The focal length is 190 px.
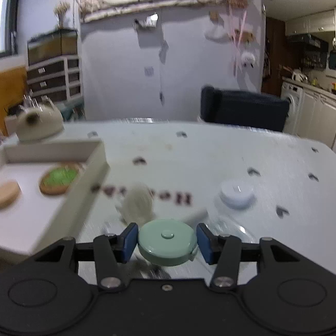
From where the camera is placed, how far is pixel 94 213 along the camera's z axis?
26.7 cm

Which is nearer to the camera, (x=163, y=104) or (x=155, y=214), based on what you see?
(x=155, y=214)

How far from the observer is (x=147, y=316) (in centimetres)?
3.9

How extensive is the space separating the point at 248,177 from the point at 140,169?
0.687ft

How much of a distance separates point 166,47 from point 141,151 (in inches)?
34.31

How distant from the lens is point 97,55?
3.400 feet

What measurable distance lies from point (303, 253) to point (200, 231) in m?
0.20

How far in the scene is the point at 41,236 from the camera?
160 mm

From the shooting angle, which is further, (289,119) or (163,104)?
(289,119)

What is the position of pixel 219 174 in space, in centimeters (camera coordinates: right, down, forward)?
(9.8, 1.0, 35.7)

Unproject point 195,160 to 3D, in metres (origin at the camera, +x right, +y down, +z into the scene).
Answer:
(0.058, -0.016, 0.400)

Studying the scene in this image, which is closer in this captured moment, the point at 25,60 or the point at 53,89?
the point at 53,89

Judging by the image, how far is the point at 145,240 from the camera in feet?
0.38

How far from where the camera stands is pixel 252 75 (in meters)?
0.98

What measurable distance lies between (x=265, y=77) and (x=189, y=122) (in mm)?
2396

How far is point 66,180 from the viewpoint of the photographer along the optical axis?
313 mm

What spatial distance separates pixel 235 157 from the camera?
41.4 cm
